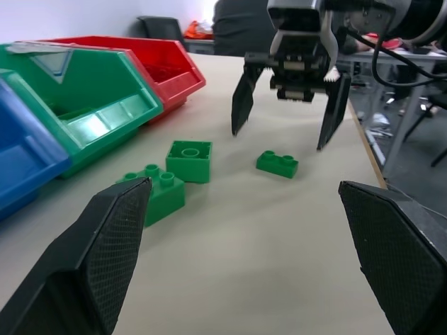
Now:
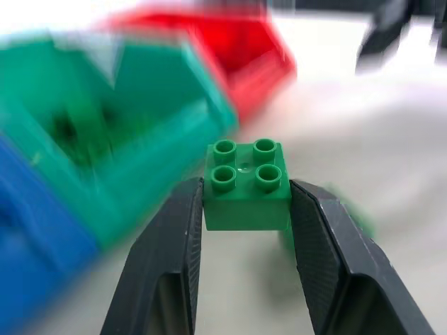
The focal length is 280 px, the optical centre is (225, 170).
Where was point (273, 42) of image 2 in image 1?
[187, 60]
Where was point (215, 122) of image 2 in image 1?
[146, 104]
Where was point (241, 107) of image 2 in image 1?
[165, 98]
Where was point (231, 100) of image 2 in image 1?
[157, 92]
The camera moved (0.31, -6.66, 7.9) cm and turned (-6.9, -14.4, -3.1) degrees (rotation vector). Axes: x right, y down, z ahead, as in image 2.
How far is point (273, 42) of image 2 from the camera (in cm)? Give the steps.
Match in image 1: (187, 60)
Lens distortion: small
Without the rotation = (187, 60) rotated by (6.9, 14.4, 3.1) degrees = (265, 19)
Disparity in y = 19 - 42 = -23 px
Pixels from centre = 19 - 170 = -151 px
Depth = (focal length × move down - pixels from centre × move ahead) / disparity = (280 × (-6.66) - (-151) × 7.9) / (-23) = (-1864.8 - (-1192.9)) / (-23) = -671.9 / (-23) = 29.2 cm
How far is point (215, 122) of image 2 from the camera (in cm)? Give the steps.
Match in image 1: (146, 104)
Lens distortion: small
Without the rotation = (146, 104) rotated by (6.9, 14.4, 3.1) degrees = (221, 68)
Disparity in y = 68 - 122 = -54 px
Pixels from centre = 68 - 170 = -102 px
Depth = (focal length × move down - pixels from centre × move ahead) / disparity = (280 × (-6.66) - (-102) × 7.9) / (-54) = (-1864.8 - (-805.8)) / (-54) = -1059 / (-54) = 19.6 cm
